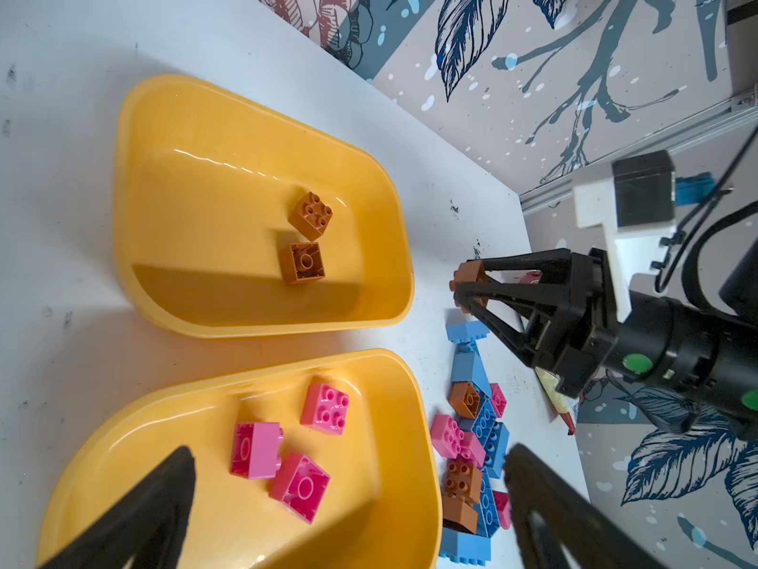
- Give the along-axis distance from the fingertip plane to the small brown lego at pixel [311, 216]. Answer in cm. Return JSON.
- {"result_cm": 23.5}
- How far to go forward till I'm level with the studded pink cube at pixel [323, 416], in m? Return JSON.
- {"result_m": 0.124}
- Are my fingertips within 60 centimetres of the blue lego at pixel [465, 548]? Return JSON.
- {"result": true}
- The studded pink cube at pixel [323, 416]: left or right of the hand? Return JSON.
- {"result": "left"}
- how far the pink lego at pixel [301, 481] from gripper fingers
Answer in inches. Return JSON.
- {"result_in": 6.5}
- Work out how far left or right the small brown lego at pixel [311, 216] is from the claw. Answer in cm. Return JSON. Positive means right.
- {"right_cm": -3.5}
